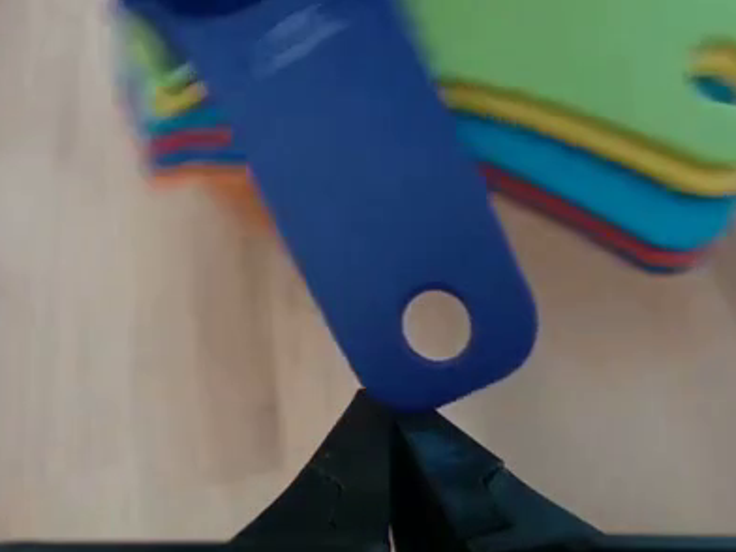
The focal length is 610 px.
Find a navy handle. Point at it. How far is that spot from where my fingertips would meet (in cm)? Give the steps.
Where the fingertips would meet: at (388, 411), depth ≈ 10.9 cm
Navy handle: at (363, 211), depth ≈ 9.1 cm
Ahead = object depth - fingertip depth = 9.1 - 10.9 = -1.8 cm
Right of the fingertips ≈ -0.6 cm
Down from the fingertips ≈ -3.3 cm
Total distance = √(ahead² + right² + down²) = √((-1.8)² + (-0.6)² + (-3.3)²) = 3.8 cm
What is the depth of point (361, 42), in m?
0.087
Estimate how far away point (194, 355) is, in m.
0.181
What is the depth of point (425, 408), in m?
0.095
